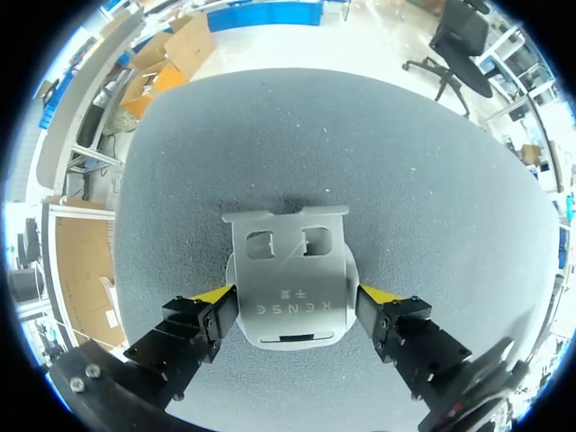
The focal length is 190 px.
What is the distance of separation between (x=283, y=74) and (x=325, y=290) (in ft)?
0.55

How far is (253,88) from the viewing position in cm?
12.3

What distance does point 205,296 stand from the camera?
8.5cm

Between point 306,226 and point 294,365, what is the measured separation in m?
0.11

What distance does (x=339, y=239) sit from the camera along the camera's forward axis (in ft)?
0.32

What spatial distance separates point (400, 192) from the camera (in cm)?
12.0

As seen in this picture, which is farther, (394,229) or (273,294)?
(394,229)

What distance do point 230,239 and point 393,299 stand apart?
0.10 m

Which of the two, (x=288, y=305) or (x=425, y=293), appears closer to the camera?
(x=288, y=305)

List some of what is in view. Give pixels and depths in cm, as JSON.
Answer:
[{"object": "metal phone stand", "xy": [288, 261], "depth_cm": 9.7}]

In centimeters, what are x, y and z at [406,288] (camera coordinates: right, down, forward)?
(8.1, 4.8, 11.7)

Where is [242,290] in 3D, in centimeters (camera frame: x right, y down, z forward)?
(-2.9, 3.6, 9.5)

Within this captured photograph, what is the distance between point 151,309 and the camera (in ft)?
0.38

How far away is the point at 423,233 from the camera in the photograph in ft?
0.39

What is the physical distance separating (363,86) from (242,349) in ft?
0.76

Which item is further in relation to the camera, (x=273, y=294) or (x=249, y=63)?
(x=249, y=63)

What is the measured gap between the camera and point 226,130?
12.1 centimetres

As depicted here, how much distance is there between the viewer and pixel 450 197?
12.0 centimetres
